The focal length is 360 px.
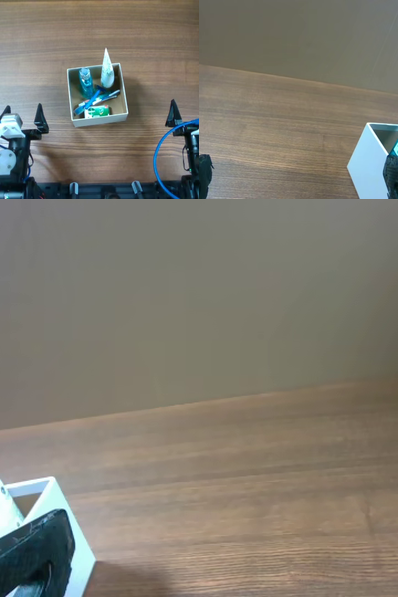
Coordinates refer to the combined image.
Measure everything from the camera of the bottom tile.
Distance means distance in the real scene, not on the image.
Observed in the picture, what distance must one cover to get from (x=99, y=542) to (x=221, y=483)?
0.467 ft

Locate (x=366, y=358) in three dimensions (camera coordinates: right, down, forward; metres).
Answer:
(0.281, -0.066, 0.569)

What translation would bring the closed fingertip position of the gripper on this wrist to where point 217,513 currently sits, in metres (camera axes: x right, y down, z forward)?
(0.006, 0.087, 0.286)

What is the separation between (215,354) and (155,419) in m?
0.150

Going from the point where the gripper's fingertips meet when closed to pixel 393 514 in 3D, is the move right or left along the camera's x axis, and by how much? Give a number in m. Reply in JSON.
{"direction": "right", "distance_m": 0.167}

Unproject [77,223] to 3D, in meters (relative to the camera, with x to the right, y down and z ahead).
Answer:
(-0.173, -0.253, 0.549)

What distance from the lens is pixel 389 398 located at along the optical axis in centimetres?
50.2

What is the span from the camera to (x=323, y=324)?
555 millimetres

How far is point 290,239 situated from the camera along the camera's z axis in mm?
507

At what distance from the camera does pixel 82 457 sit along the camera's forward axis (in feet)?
1.859

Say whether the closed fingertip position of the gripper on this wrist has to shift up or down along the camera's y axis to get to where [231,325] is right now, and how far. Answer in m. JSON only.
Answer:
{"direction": "up", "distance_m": 0.152}

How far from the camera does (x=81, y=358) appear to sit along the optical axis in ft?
2.141

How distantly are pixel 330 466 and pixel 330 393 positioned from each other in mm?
197

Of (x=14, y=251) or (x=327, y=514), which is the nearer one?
(x=327, y=514)

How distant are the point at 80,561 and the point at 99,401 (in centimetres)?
38.2

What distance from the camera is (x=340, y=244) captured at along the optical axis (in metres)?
0.498

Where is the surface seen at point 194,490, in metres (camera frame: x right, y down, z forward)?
(-0.004, 0.108, 0.427)

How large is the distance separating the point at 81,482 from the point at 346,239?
19.83 inches

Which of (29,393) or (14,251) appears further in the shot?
(29,393)

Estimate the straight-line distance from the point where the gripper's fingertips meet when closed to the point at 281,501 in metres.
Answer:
0.295

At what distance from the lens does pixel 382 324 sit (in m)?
0.539

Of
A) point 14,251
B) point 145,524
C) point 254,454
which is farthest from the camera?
point 14,251

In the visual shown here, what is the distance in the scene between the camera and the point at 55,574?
92 millimetres

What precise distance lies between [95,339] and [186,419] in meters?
0.203

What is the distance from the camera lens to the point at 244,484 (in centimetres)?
41.0

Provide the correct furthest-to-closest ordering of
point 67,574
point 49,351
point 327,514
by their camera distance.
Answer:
point 49,351
point 327,514
point 67,574

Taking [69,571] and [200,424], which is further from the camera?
[200,424]
